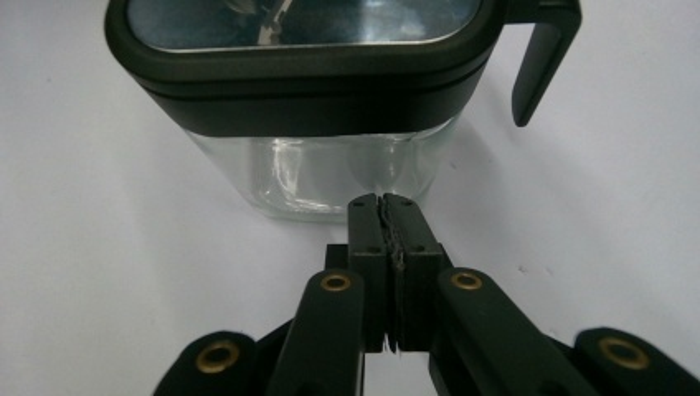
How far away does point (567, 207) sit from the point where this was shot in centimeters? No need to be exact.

about 14 cm

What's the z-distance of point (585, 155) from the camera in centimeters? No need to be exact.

about 15 cm

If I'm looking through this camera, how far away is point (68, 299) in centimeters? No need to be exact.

about 13 cm

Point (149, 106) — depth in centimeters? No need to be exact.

about 16 cm

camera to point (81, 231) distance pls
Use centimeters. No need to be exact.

about 14 cm

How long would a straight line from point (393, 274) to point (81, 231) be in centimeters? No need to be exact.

about 14 cm

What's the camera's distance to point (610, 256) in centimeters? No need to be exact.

about 13 cm

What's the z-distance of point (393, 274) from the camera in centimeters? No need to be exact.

about 8 cm

